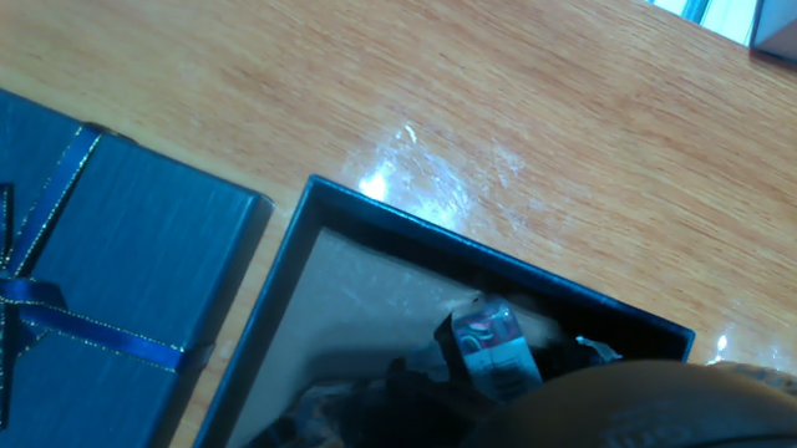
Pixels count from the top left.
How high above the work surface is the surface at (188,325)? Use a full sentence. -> Measured up from the work surface, the surface at (188,325) is at 3.2 centimetres.
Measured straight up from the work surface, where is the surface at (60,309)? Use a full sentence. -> Relative to the work surface, the height of the surface at (60,309) is 3.3 centimetres.
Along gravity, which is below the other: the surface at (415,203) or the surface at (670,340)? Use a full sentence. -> The one that's lower is the surface at (415,203).
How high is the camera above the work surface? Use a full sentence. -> The lens's height over the work surface is 26.6 centimetres.
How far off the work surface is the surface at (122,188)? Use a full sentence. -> The surface at (122,188) is 3.3 centimetres above the work surface.
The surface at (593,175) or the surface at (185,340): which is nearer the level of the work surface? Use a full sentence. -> Of the surface at (593,175) and the surface at (185,340), the surface at (593,175) is lower.
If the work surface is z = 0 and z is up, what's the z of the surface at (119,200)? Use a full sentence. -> The surface at (119,200) is 3.3 centimetres above the work surface.
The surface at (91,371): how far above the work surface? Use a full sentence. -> Measured up from the work surface, the surface at (91,371) is at 3.2 centimetres.
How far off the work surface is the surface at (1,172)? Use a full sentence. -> Relative to the work surface, the height of the surface at (1,172) is 3.3 centimetres.
